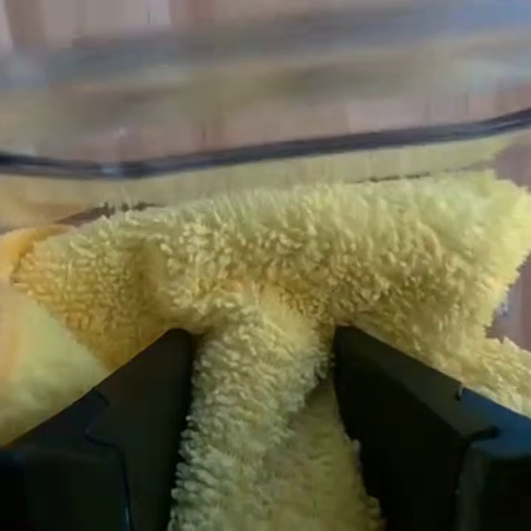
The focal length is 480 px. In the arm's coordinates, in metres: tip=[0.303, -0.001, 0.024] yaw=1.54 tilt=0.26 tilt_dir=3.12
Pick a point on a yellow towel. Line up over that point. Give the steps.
Yellow towel: pixel (334, 280)
Where the gripper would land: (268, 347)
Gap right in the picture ≈ 0.015 m
Gap up in the picture ≈ 0.015 m
Picture right, in the arm's axes = (cos(yaw), sin(yaw)) = (cos(1.54), sin(1.54)) = (0.031, 1.000)
Picture up, in the arm's axes = (-sin(yaw), cos(yaw)) = (-1.000, 0.031)
Move = gap right * picture right + gap up * picture up = 0.015 * (0.031, 1.000) + 0.015 * (-1.000, 0.031) = (-0.015, 0.015) m
Target = tip + move = (0.303, -0.001) + (-0.015, 0.015) = (0.288, 0.014) m
Distance to move = sqrt((-0.015)^2 + 0.015^2) = 0.021 m
Lined up to begin with (within 0.02 m)? 0.021 >= 0.02, so no
